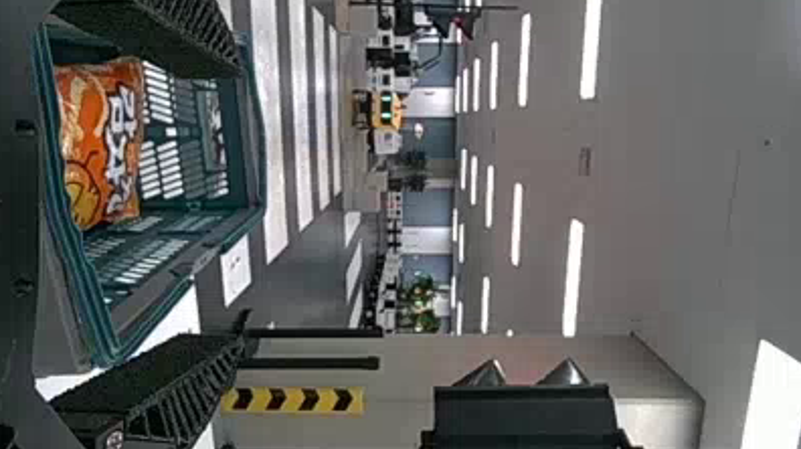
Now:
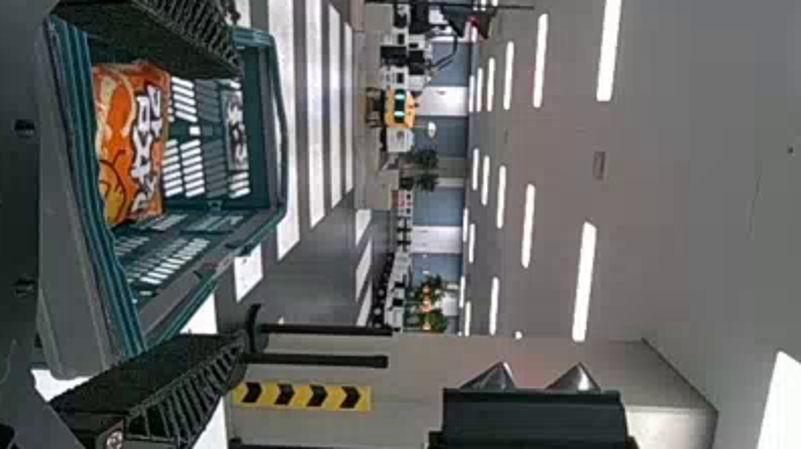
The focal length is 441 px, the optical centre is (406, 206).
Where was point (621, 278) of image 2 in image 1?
[609, 273]
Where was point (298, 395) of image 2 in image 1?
[290, 399]
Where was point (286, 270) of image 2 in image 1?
[275, 273]
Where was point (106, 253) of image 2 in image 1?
[74, 251]
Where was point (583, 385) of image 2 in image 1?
[573, 379]
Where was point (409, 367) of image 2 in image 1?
[401, 367]
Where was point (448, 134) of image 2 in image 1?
[435, 135]
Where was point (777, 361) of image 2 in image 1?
[760, 349]
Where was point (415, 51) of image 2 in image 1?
[401, 53]
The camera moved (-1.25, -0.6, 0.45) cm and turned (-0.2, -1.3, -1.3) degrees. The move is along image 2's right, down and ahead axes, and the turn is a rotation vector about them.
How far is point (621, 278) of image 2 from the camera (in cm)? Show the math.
Match in image 1: (609, 273)
Lens distortion: small
With the camera's turn undone = (609, 273) rotated by (0.2, 1.3, 1.3) degrees = (620, 277)
Shift in x = 620 - 621 = -1 px, too small to triangulate
Estimated depth ≈ 351.7 cm
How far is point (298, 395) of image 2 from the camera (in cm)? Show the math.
Match in image 1: (290, 399)
Lens distortion: small
With the camera's turn undone = (290, 399) rotated by (0.2, 1.3, 1.3) degrees = (297, 394)
Shift in x = 297 - 298 = -1 px, too small to triangulate
Estimated depth ≈ 246.2 cm
